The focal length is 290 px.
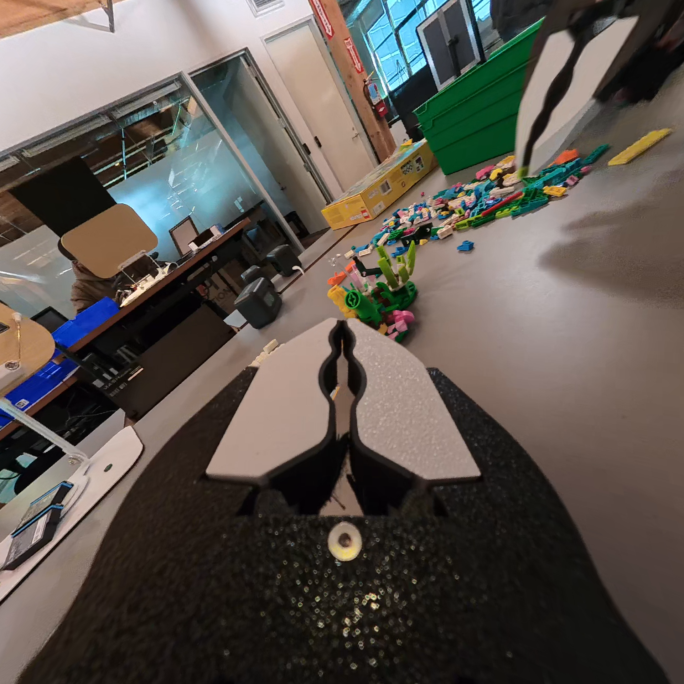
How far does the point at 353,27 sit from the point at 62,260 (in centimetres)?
557.8

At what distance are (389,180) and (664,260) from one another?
0.564 m

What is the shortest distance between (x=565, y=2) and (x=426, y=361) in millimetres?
287

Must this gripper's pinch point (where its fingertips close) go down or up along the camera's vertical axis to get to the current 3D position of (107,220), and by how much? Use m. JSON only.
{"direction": "up", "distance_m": 0.565}

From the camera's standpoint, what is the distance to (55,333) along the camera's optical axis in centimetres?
159.8

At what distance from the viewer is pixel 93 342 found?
1.432m

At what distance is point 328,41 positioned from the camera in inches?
117.73

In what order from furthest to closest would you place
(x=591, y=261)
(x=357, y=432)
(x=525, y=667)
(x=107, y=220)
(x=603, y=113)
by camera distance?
(x=107, y=220) → (x=603, y=113) → (x=591, y=261) → (x=357, y=432) → (x=525, y=667)

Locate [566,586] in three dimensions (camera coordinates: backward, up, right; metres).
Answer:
(-0.047, -0.041, 0.037)

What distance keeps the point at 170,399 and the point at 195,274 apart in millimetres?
1407

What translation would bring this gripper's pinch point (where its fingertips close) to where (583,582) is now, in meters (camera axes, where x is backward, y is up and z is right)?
(0.095, -0.050, 0.040)

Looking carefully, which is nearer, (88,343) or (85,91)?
(88,343)

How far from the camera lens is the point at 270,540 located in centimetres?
4.9

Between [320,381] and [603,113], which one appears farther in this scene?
[603,113]

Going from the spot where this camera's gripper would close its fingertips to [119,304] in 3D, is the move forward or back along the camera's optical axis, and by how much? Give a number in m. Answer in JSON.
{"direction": "forward", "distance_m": 1.612}

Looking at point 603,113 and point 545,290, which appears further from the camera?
point 603,113

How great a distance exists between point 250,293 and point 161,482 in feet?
1.395

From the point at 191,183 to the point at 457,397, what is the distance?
174.52 inches

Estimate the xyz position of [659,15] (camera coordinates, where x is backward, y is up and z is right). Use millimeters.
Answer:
(-173, 197, 191)

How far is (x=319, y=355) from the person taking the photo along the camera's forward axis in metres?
0.101

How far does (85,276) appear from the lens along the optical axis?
1835mm

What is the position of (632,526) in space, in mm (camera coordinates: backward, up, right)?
(-100, -64, 102)

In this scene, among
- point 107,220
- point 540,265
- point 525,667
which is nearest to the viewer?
point 525,667

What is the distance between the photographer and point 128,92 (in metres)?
2.995

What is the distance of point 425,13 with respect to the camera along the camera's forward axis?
4460 mm

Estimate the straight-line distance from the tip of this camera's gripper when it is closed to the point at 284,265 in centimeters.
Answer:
54.5

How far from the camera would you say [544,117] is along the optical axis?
0.774 feet
